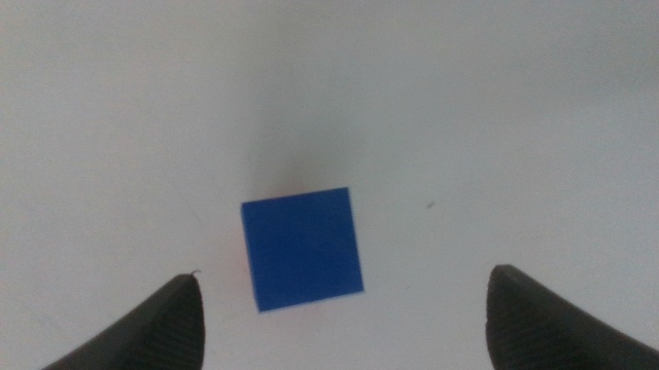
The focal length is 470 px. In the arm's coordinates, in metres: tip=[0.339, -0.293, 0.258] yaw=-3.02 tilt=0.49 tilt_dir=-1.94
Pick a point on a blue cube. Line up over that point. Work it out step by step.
Blue cube: pixel (304, 248)
Where the gripper would land: (290, 267)
Offset right in the picture ~ 0.007 m
Offset up in the picture ~ 0.008 m
Picture right, in the arm's axes = (cos(yaw), sin(yaw)) = (cos(-3.02), sin(-3.02)) = (-0.993, -0.121)
Picture up, in the arm's axes = (-sin(yaw), cos(yaw)) = (0.121, -0.993)
Move = offset right * picture right + offset up * picture up = 0.007 * (-0.993, -0.121) + 0.008 * (0.121, -0.993) = (-0.006, -0.009) m
New position = tip + move = (0.339, -0.293) + (-0.006, -0.009) = (0.333, -0.302) m
Distance to move = sqrt((-0.006)**2 + (-0.009)**2) = 0.011 m
Lined up before the move (within 0.02 m)? 0.011 < 0.02, so yes
